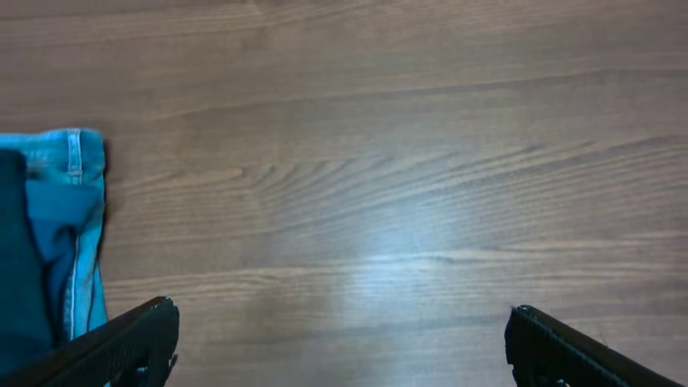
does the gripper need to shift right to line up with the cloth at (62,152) no
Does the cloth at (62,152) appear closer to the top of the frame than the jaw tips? Yes.
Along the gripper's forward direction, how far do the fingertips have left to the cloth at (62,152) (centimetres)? Roughly 28.8 cm.
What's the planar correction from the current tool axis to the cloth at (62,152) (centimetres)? Left: 30.9 cm, down: 5.3 cm.
